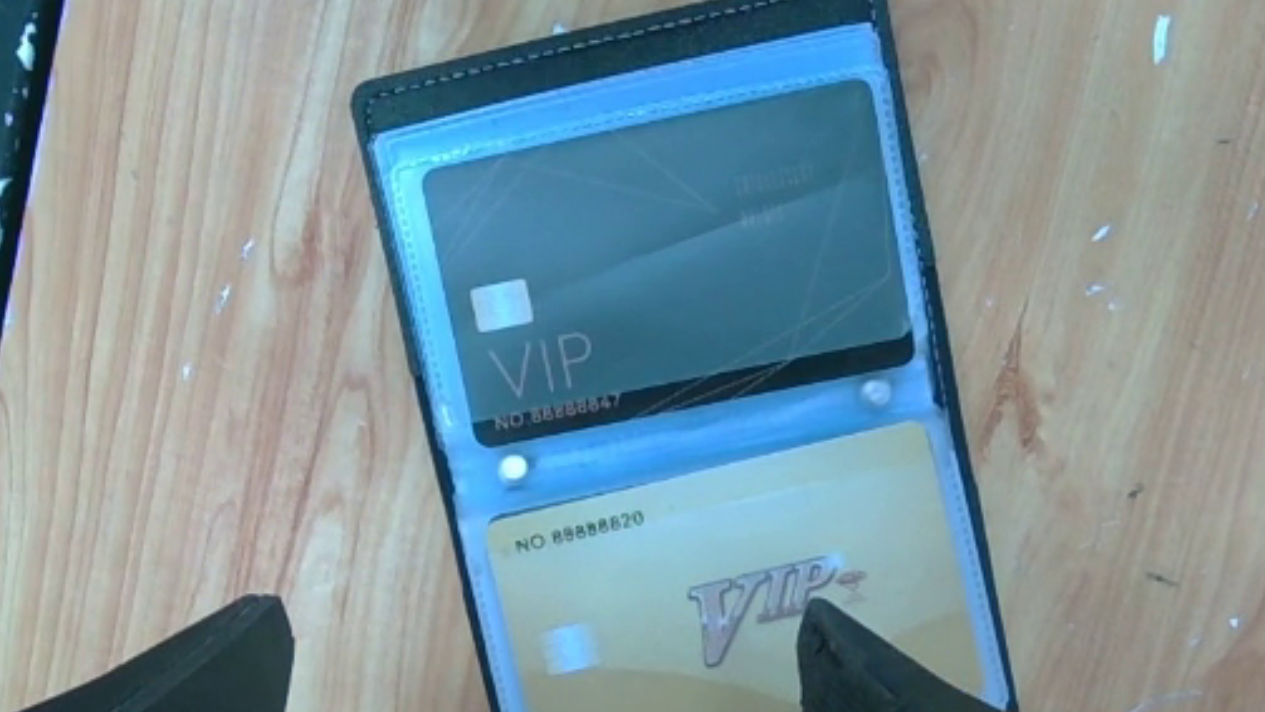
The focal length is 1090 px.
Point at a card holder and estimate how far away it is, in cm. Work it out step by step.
Location: (647, 192)
Opposite edges: (440, 486), (952, 369)
Size in the image = √((952 − 440)² + (486 − 369)²) = 525 px
True size ≈ 10.2 cm
Distance = focal length × true size ÷ size in the image = 1090 × 10.2 ÷ 525 = 21.2 cm
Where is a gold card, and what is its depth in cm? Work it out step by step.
Location: (660, 574)
Opposite edges: (515, 662), (956, 557)
Size in the image = √((956 − 515)² + (662 − 557)²) = 453 px
True size ≈ 8.5 cm
Distance = focal length × true size ÷ size in the image = 1090 × 8.5 ÷ 453 = 20.5 cm
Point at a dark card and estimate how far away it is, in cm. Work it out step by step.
Location: (667, 260)
Opposite edges: (449, 306), (893, 218)
Size in the image = √((893 − 449)² + (306 − 218)²) = 453 px
True size ≈ 8.5 cm
Distance = focal length × true size ÷ size in the image = 1090 × 8.5 ÷ 453 = 20.5 cm
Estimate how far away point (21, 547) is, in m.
0.22
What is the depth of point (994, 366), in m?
0.21
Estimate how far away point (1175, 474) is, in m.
0.21
